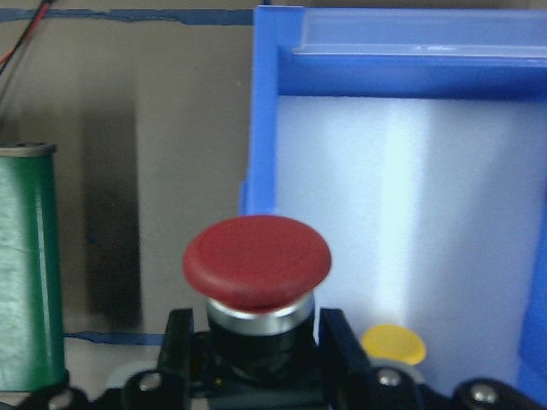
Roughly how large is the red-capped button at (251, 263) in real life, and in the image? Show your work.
Actual size ≈ 4.0 cm
Edges: (183, 263), (329, 263)
Size in pixels = 329 - 183 = 146 px
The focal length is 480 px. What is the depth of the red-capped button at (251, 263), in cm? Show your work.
Depth = focal length × actual size / size in pixels = 480 × 4.0 / 146 = 13.2 cm
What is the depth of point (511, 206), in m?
0.302
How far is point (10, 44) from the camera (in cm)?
33.1
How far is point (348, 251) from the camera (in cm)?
31.4
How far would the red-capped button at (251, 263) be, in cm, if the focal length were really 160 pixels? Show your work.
Depth = focal length × actual size / size in pixels = 160 × 4.0 / 146 = 4.4 cm
